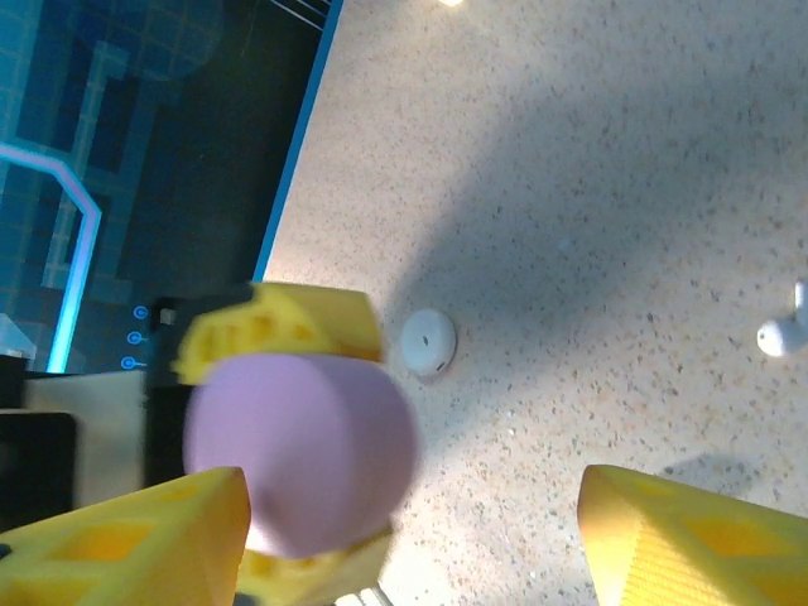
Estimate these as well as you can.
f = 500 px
How far are the fingers' ends from the white earbud @ (784, 335) (mm)? Leave out the unit. -> 184
